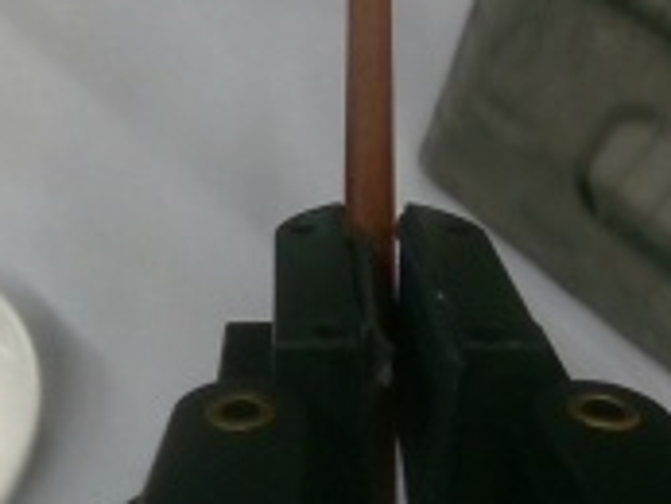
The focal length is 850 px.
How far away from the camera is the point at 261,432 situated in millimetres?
68

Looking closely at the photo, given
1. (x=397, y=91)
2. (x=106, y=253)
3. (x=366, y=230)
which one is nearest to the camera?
(x=366, y=230)

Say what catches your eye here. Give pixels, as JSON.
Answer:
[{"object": "thin brown chopstick", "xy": [366, 5]}]

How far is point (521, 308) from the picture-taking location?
8.5 centimetres

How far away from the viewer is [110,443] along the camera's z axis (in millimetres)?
167

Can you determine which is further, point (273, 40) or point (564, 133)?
point (273, 40)

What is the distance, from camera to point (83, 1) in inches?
8.40

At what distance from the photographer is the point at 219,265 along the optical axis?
185 millimetres

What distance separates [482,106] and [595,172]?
2.5 centimetres

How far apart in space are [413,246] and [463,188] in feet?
0.309

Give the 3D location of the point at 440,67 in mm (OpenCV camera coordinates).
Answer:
(26, -47, 215)

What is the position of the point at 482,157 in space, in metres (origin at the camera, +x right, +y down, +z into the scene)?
(0.030, -0.020, 0.176)

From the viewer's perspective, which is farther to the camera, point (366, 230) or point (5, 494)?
point (5, 494)

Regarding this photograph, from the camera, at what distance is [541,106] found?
0.501 feet

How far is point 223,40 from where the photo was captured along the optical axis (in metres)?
0.212

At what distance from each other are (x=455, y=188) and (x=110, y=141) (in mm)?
81

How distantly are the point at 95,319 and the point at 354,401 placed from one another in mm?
113

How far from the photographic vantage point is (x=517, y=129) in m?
0.162
